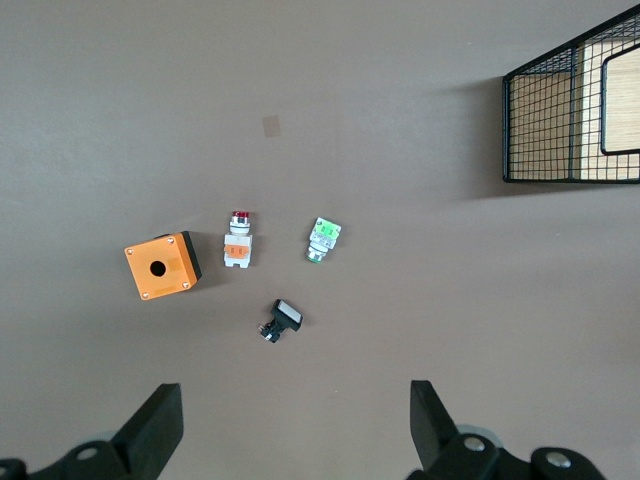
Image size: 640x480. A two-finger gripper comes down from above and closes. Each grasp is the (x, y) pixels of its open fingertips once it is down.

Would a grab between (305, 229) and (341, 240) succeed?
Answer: Yes

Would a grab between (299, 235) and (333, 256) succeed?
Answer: Yes

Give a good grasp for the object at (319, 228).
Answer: [[303, 233], [338, 247]]

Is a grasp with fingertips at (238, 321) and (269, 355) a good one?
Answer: No

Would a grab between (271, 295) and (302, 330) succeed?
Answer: Yes

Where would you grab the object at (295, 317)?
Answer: [[263, 343], [291, 297]]

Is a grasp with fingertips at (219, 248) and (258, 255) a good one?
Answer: Yes

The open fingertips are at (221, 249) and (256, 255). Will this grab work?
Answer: Yes

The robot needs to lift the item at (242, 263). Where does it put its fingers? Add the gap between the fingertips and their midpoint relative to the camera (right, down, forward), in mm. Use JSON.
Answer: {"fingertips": [[221, 235], [259, 240]], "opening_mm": 57, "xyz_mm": [-124, -10, 584]}

